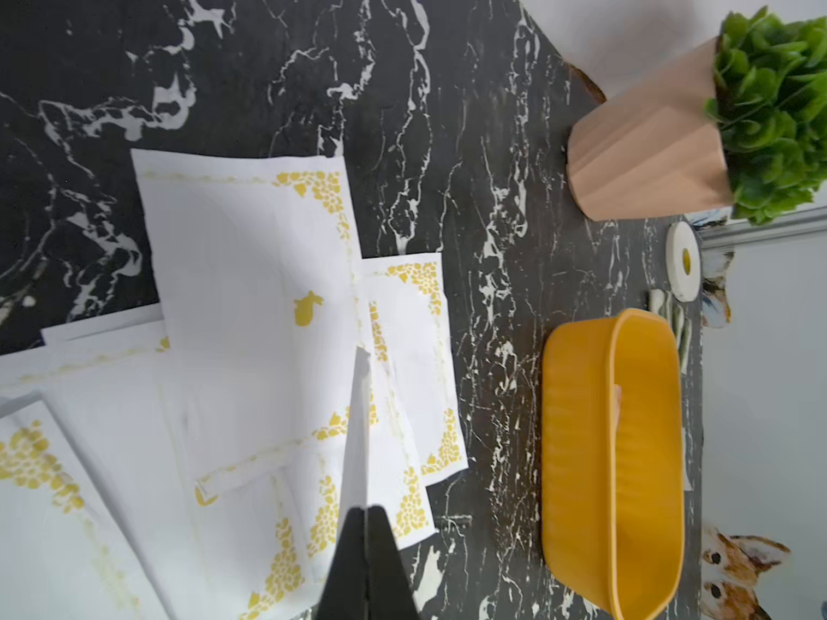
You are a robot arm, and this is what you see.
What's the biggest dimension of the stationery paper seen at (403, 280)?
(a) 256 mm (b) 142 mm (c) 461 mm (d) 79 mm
(b)
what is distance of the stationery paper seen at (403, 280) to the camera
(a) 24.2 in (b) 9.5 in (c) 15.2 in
(b)
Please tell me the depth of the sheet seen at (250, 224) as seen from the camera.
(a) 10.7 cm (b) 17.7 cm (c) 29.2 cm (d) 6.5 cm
(b)
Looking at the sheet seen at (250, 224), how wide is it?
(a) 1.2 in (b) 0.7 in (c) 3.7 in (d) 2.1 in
(c)
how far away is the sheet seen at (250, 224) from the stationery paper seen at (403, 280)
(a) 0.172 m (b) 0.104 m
(b)
